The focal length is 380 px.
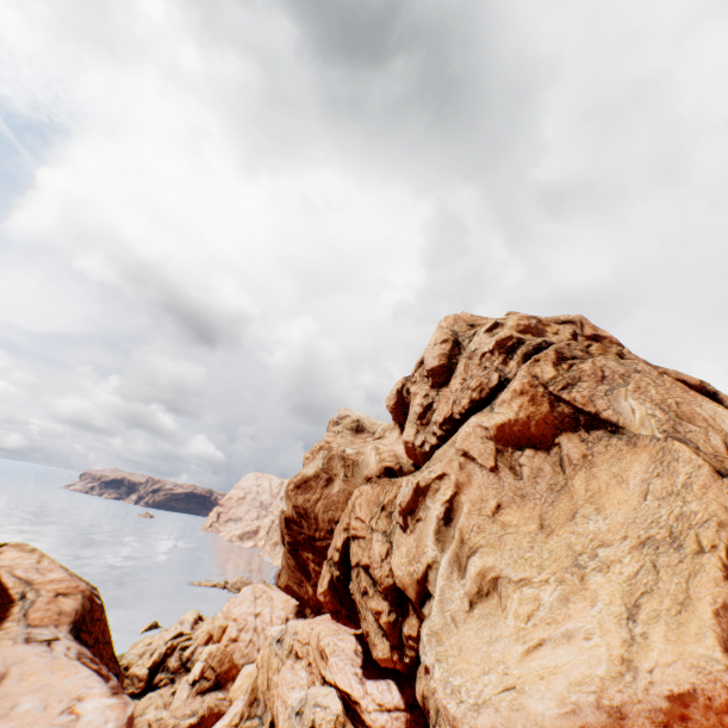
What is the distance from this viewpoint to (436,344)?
24.9 m

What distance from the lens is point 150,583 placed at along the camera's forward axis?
75.6 meters

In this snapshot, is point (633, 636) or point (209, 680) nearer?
point (633, 636)

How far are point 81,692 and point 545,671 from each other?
16.2 meters

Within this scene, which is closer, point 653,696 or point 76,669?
point 653,696

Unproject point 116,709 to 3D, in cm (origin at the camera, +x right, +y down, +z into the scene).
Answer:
(-905, 1266, 1394)

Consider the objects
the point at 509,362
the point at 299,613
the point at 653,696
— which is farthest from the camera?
the point at 299,613

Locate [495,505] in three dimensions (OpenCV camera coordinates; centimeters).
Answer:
(586, 638, 1707)

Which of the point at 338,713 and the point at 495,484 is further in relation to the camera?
the point at 338,713

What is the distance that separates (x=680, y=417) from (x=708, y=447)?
202 centimetres

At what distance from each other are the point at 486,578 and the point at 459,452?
6.10 metres

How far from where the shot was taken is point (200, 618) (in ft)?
156

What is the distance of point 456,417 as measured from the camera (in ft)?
72.9

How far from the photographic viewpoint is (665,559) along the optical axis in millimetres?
13006

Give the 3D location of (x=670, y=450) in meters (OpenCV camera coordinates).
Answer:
(13.58, 3.90, 16.93)

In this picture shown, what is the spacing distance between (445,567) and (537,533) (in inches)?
164

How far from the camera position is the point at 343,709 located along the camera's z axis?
23325 mm

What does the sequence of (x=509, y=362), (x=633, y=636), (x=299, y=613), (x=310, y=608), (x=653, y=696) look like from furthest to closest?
(x=299, y=613) > (x=310, y=608) > (x=509, y=362) > (x=633, y=636) > (x=653, y=696)

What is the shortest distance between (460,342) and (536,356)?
205 inches

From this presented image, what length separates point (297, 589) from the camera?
118ft

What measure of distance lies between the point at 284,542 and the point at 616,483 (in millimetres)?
32616

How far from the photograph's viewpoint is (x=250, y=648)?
134ft

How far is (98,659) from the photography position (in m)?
17.0
